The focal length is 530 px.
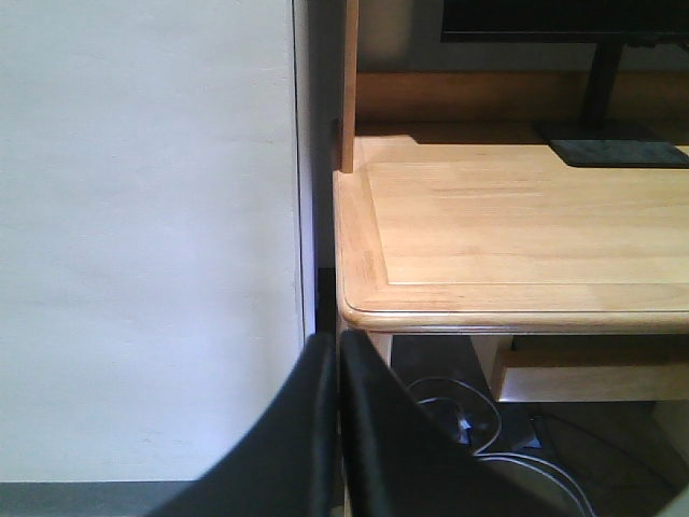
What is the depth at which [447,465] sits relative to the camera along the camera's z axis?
0.068 m

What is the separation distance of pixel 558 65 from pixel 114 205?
0.728 m

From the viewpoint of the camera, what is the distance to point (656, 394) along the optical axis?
51.4 cm

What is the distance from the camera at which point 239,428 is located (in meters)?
0.939

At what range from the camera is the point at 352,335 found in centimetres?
11.4

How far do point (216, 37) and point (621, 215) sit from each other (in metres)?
0.501

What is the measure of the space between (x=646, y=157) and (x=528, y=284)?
1.266ft

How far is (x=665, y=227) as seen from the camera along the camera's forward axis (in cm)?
58.3

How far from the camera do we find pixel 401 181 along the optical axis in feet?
2.269

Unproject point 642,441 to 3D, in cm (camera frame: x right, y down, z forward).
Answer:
(72.0, 47.9, 125.4)

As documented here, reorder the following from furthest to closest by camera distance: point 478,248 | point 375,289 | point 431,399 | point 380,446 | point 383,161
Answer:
point 431,399, point 383,161, point 478,248, point 375,289, point 380,446

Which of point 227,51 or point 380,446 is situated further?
point 227,51

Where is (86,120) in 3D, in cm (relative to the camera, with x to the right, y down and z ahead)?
(-30.2, -14.1, 65.9)

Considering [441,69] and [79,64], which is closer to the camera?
[79,64]

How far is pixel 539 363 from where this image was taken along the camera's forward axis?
498 millimetres

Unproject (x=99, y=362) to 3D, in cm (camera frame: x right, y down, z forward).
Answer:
(-37.2, 20.3, 85.7)

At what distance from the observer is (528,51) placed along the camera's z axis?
0.886m

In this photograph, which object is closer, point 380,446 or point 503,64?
point 380,446

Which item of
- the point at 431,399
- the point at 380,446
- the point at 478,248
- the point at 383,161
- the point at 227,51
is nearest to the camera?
the point at 380,446

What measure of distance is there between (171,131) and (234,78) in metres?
0.107

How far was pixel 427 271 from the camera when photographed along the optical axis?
51.0cm

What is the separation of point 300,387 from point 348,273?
41.6cm

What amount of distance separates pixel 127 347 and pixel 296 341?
0.264 m
